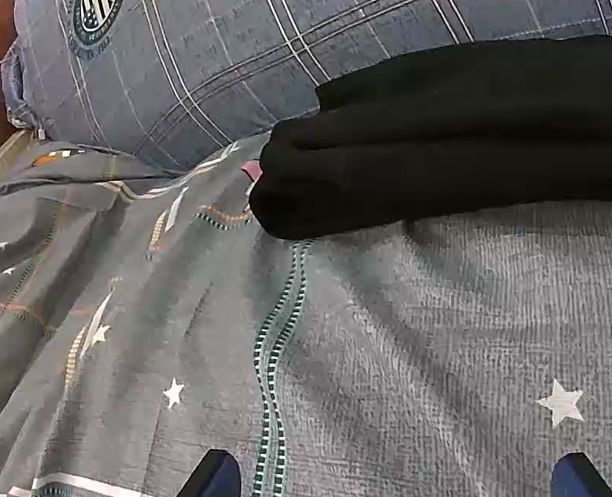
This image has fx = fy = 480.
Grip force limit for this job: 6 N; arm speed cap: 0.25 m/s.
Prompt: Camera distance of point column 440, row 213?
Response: 225 millimeters

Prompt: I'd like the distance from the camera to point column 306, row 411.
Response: 192 millimeters

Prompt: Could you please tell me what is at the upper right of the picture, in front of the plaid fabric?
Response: It is a folded piece of black cloth.

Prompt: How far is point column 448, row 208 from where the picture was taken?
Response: 218 millimeters

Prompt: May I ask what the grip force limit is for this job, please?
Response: 6 N

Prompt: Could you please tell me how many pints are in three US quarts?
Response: There are six pints in three US quarts.

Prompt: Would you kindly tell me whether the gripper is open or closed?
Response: The gripper is open.

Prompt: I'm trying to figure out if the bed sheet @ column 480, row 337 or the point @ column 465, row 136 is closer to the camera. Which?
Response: the bed sheet

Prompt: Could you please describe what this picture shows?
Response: A folded piece of black cloth lies on grey fabric patterned with white stars and stripes, with blue plaid fabric behind it and two dark gripper tips at the bottom edge.

